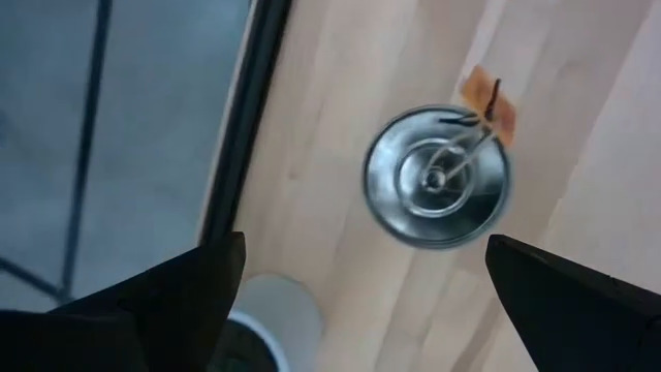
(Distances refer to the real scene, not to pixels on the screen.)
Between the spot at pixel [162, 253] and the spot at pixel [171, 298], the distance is 150 centimeters.
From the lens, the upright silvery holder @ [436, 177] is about 17 centimeters away.
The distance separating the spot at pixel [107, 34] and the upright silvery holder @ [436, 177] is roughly 164 centimeters.
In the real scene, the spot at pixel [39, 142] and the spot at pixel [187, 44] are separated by 91 centimeters, point to point.
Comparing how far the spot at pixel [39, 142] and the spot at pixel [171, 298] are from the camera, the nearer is the spot at pixel [171, 298].
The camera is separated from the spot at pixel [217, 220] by 30 centimeters.
